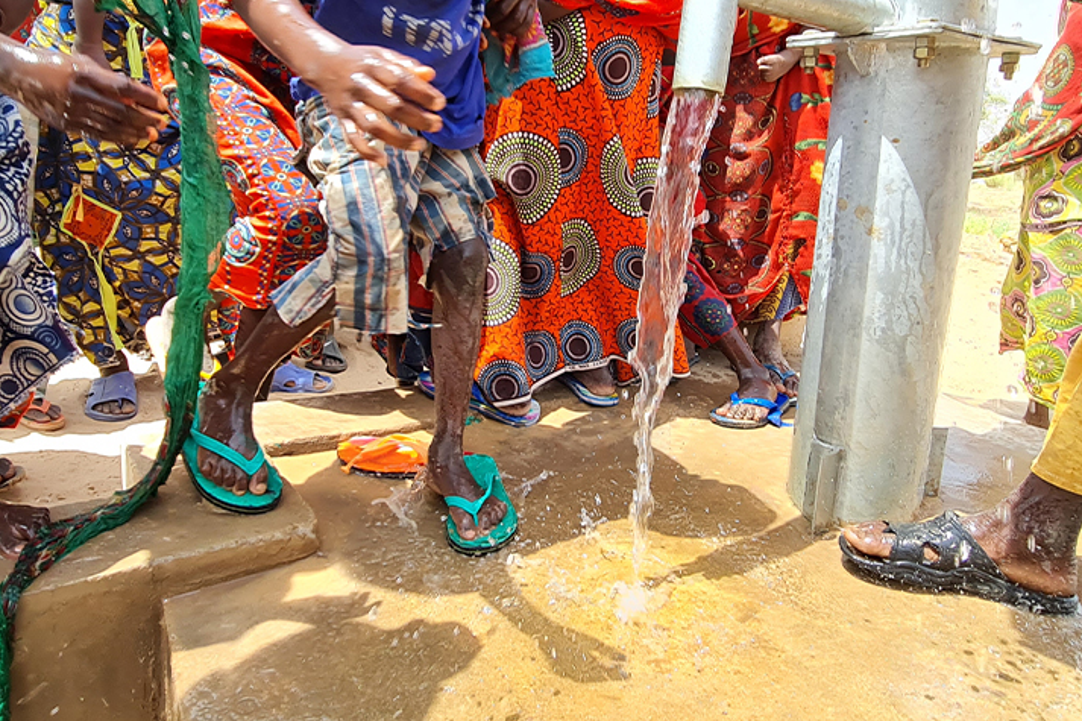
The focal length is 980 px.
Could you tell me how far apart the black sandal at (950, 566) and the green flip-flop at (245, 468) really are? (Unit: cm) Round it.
84 cm
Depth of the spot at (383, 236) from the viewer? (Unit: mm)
1117 mm
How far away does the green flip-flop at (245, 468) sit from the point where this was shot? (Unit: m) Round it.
1.19 m
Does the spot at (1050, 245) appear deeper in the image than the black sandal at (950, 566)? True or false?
true
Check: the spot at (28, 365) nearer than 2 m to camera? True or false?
true
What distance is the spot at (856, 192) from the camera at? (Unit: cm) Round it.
123 cm
